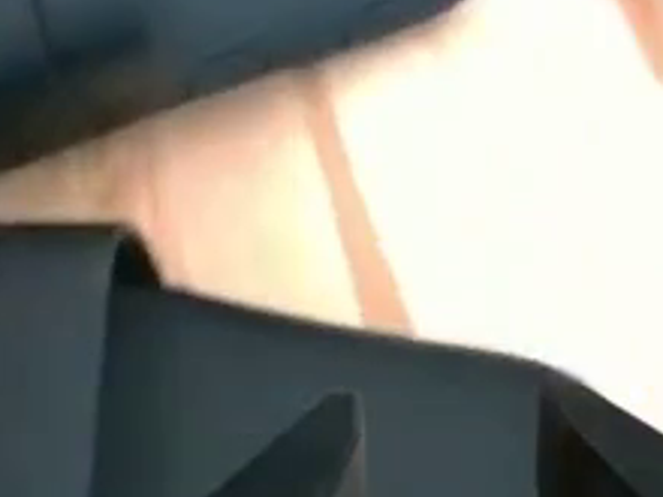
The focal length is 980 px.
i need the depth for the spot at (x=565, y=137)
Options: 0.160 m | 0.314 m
0.314 m
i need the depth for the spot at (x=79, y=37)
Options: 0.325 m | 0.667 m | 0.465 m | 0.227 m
0.227 m
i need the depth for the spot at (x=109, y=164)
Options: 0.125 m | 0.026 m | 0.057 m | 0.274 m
0.274 m
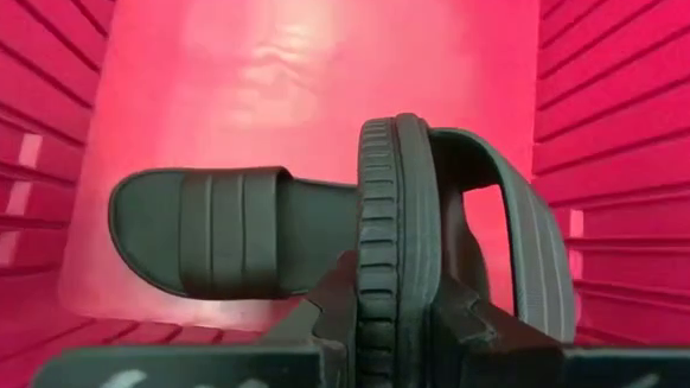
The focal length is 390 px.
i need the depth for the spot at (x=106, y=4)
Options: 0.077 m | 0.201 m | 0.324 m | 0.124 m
0.324 m
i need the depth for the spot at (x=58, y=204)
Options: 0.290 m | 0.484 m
0.290 m
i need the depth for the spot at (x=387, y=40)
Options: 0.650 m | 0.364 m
0.364 m
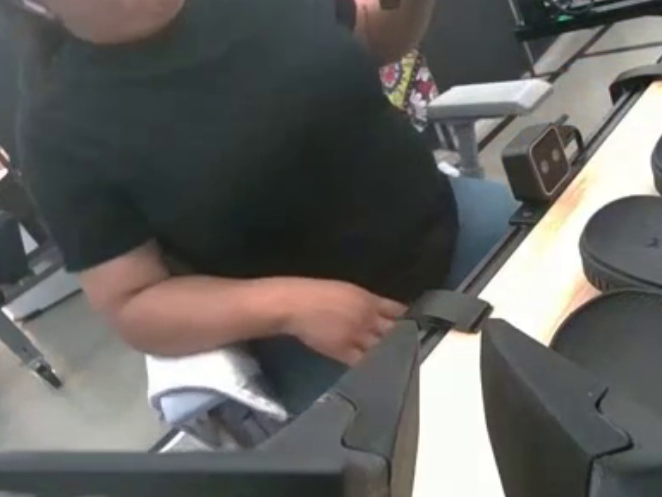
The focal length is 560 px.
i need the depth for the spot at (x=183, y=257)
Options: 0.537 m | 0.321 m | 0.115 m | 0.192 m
0.537 m
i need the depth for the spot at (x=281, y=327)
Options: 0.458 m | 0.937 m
0.458 m
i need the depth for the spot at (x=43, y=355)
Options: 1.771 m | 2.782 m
2.782 m
